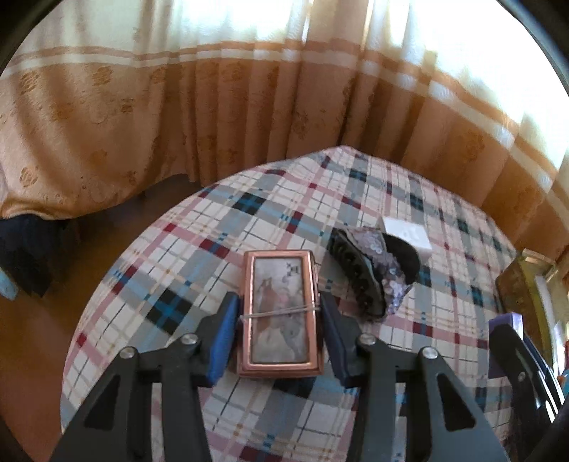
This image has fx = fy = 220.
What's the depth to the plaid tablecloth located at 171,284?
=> 12.3 cm
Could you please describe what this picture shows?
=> A black gripper reaches over a table with a plaid cloth toward a flat, copper-coloured rectangular object, with a dark rounded item and a small white object behind it and curtains in the background.
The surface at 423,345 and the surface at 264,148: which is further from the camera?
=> the surface at 264,148
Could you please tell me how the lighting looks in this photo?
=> Daylight through the curtains, dimmer at left
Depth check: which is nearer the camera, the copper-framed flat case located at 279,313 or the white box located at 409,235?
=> the copper-framed flat case
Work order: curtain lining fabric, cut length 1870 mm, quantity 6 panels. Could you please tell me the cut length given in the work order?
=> 1870 mm
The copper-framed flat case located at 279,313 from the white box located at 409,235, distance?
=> 12.9 cm
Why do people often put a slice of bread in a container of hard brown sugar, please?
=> The sugar takes up moisture from the bread and becomes soft again.
